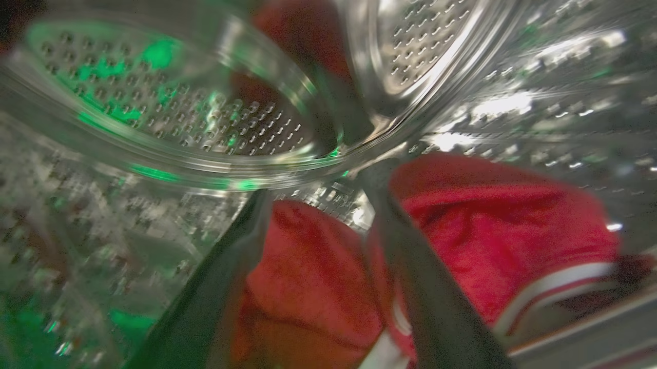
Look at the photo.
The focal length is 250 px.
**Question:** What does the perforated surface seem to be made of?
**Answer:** It seems to be made of shiny metal, perhaps stainless steel.

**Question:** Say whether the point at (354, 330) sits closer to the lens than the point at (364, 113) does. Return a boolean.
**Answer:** true

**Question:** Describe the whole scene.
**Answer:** The view is inside a shiny metal space with perforated surfaces, which looks like a washing machine or dryer drum. Red fabric with white trim lies near two dark gripper fingers that reach in from the bottom edge. Green light reflects off the metal on the left, and parts of the picture are blurred.

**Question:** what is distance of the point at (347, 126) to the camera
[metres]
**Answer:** 0.36 metres

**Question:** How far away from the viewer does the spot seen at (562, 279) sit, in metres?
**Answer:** 0.15 metres

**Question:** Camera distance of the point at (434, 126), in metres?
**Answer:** 0.35 metres

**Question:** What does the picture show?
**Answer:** It shows a gripper's dark fingers beside red fabric with white trim inside what looks like a metal laundry drum.

